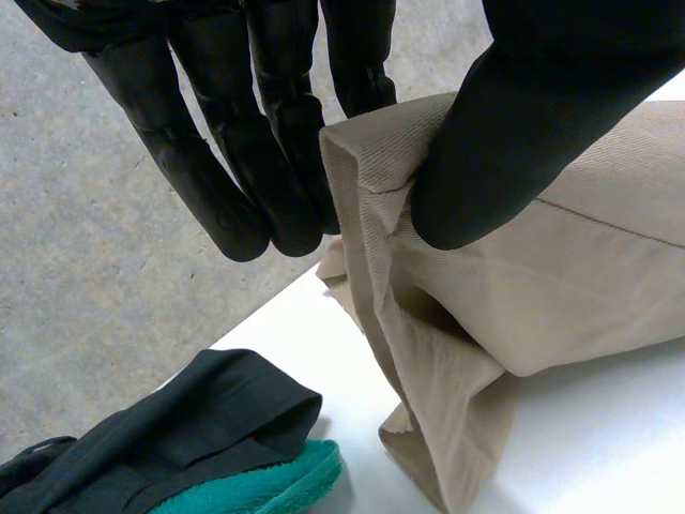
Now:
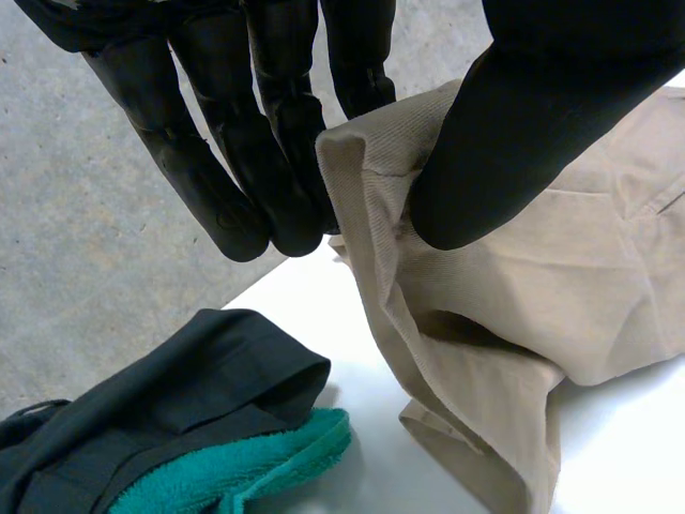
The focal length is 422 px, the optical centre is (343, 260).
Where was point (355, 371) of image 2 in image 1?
[347, 404]
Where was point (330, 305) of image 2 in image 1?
[321, 339]
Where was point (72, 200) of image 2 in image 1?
[75, 241]
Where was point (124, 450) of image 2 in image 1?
[132, 485]
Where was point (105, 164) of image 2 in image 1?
[107, 206]
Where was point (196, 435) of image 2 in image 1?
[198, 469]
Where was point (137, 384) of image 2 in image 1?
[144, 423]
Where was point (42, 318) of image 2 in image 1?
[44, 355]
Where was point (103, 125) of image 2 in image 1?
[106, 171]
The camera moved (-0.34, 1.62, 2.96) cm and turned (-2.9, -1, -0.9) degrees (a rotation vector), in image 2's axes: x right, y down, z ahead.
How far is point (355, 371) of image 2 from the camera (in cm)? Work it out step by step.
Same point in image 1: (347, 404)
Lens distortion: small
Without the rotation = (347, 404) rotated by (2.9, 1, 0.9) degrees = (352, 381)
Disparity in y = 381 - 371 = 10 px
Pixels from centre = 381 - 260 = 121 px
Depth = (focal length · move down - pixels from centre · move ahead) / disparity = (422 · 1.62 - 121 · 2.96) / 10 = (683.64 - 358.16) / 10 = 325.48 / 10 = 32.5 cm
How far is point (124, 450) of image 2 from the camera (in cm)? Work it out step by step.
Same point in image 1: (132, 485)
Lens distortion: small
Without the rotation = (132, 485) rotated by (2.9, 1, 0.9) degrees = (143, 453)
Disparity in x = 143 - 124 = 19 px
Pixels from centre = 143 - 343 = -200 px
Depth = (focal length · move right - pixels from centre · move ahead) / disparity = (422 · (-0.34) - (-200) · 2.96) / 19 = (-143.48 - (-592)) / 19 = 448.52 / 19 = 23.6 cm
